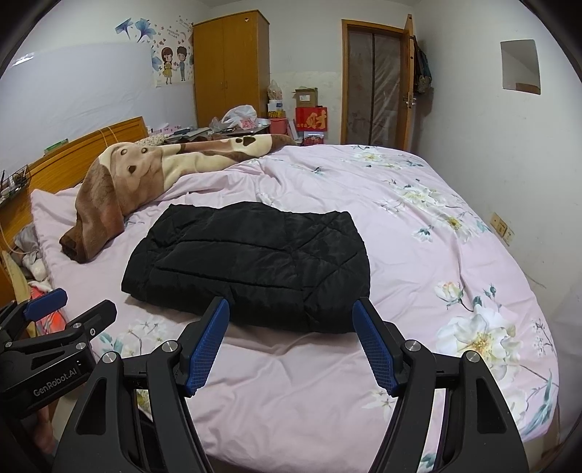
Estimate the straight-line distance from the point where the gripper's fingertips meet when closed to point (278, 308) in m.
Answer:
0.218

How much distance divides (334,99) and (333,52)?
0.678 metres

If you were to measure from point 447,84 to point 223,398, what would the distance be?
2.603 metres

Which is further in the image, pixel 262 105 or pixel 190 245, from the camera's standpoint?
pixel 262 105

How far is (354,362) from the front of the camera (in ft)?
1.055

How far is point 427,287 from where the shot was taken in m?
0.429

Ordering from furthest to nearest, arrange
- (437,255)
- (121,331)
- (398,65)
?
1. (398,65)
2. (437,255)
3. (121,331)

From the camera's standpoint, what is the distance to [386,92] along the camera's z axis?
237.0 centimetres

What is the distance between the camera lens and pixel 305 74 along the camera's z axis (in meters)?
2.251

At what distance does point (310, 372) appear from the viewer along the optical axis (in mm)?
316

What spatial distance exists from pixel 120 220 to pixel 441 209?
1123mm

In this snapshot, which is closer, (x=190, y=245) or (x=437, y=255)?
(x=190, y=245)

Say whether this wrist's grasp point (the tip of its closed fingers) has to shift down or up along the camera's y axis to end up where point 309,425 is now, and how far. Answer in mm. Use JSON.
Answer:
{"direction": "down", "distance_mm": 219}

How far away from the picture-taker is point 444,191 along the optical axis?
2.317 ft

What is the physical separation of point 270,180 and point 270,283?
0.621 metres

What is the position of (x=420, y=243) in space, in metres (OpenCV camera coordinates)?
(0.363, 0.001, 0.542)

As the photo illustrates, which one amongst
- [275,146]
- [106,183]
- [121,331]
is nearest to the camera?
[121,331]

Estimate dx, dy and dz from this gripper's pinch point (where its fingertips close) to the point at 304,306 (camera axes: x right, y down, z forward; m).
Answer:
(0.024, 0.060, 0.205)

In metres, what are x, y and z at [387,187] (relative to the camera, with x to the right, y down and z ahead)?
(0.387, -0.219, 0.793)

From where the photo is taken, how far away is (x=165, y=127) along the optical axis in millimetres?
1681

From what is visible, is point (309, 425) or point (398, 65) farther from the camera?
point (398, 65)

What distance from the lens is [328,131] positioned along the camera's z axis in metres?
2.656

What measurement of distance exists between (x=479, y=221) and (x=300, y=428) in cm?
74.3

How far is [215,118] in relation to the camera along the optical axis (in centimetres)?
203.9

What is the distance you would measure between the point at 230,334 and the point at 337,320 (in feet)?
0.632

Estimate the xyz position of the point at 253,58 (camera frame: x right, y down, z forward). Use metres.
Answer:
(-0.378, -2.018, 1.802)

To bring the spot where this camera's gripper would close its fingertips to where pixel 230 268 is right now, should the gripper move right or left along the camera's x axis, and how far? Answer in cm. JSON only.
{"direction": "left", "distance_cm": 9.9}
